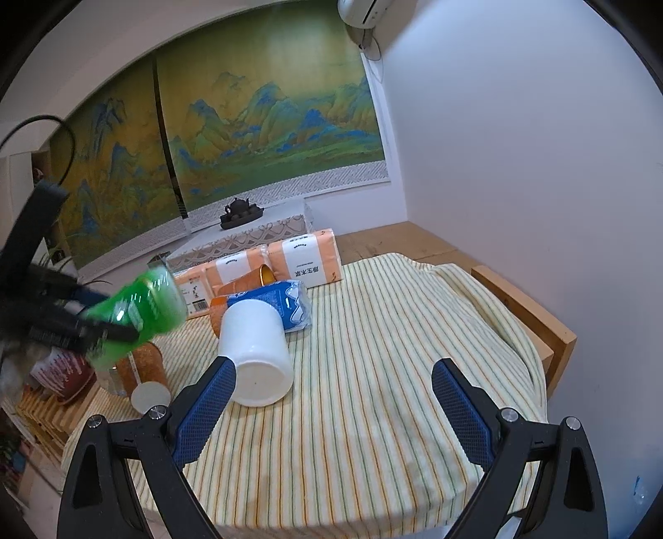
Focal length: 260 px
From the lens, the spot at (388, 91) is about 130.8cm away.
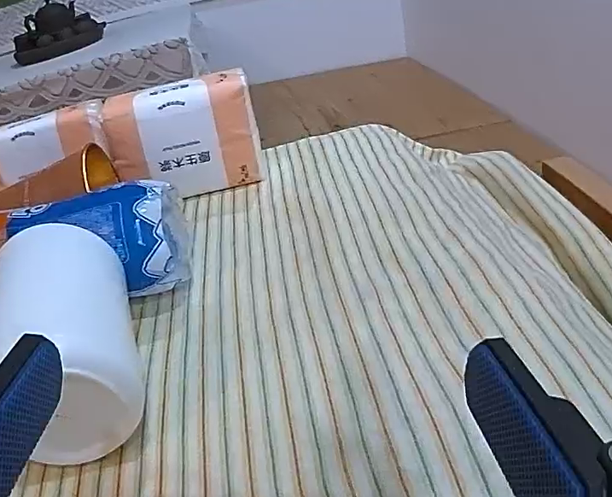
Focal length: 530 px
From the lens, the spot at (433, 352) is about 23.9cm away.
